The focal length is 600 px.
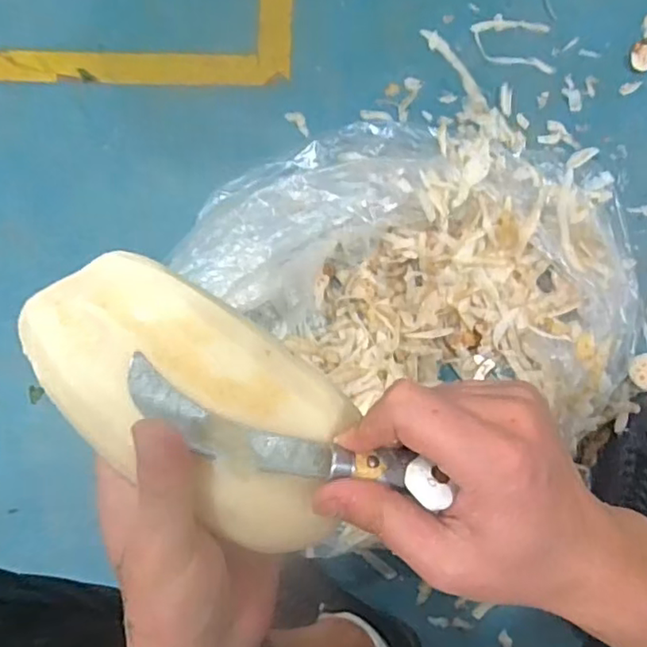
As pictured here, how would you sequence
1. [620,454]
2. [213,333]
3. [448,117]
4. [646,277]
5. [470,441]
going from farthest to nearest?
[448,117] → [646,277] → [620,454] → [213,333] → [470,441]

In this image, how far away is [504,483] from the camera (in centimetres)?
22.1

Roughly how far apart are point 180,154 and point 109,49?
189 millimetres

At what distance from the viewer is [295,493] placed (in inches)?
10.24

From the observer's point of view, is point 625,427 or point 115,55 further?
point 115,55

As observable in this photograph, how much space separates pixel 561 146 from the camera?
796mm

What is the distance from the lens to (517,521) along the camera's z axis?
0.736 feet

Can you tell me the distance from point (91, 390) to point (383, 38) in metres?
0.752

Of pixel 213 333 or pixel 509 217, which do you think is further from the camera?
pixel 509 217

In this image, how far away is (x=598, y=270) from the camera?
66.4cm

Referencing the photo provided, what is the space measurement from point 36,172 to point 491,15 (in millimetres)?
652

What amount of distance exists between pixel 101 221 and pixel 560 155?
2.034 ft

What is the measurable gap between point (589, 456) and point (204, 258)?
51.1cm

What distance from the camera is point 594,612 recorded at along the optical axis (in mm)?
241

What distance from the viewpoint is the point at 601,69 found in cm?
81.6

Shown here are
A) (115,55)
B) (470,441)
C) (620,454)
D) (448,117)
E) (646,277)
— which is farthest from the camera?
(115,55)

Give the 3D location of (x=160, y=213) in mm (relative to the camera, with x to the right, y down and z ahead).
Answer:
(-211, -144, 864)

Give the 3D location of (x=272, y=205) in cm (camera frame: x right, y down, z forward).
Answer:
(-5.0, -12.6, 67.9)

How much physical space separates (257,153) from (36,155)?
29.0cm

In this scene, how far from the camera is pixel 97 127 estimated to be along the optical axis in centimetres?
89.0

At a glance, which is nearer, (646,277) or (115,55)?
(646,277)

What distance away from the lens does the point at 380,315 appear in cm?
76.2

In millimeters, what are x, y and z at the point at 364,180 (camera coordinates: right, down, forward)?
(52, -164, 712)
